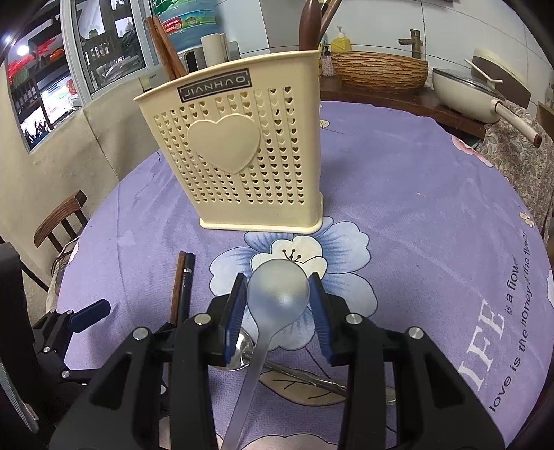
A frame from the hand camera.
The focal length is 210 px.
(1) The spot at <223, 213> — depth? Give it in mm. Number only.
Solution: 210
(2) Report the depth value at the spot at <385, 274>. Give it in mm. Number only.
Solution: 156
(3) camera to the spot at <314, 357> distance pls
Give it in mm. Number only.
Solution: 125
(4) Please report the distance between the lens and the spot at <430, 96>. Give it in mm. Number only.
Solution: 547
(5) In this picture, how far from the camera is the spot at <346, 362>? Give it in mm. Number only.
Solution: 64
